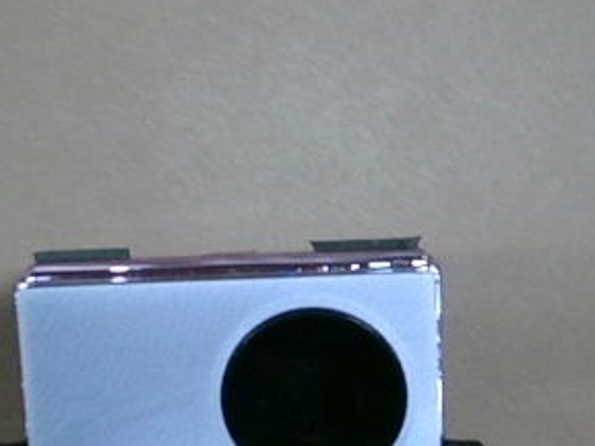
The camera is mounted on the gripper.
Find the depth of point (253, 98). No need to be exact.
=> 0.18 m
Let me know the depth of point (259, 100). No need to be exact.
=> 0.18 m
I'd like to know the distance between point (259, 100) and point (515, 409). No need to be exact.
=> 0.09 m
